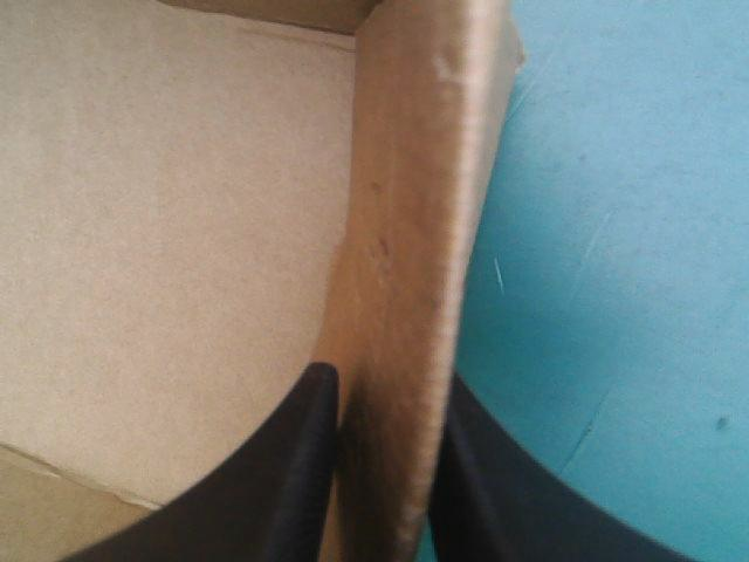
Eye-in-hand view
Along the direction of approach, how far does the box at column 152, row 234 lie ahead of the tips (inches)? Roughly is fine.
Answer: around 3 inches
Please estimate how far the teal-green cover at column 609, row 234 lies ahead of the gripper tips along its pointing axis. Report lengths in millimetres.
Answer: around 62 millimetres
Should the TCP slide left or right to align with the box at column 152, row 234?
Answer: left
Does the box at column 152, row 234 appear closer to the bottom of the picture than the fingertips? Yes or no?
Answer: no
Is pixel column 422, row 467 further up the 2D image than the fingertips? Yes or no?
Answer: no
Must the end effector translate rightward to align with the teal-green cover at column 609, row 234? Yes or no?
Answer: yes
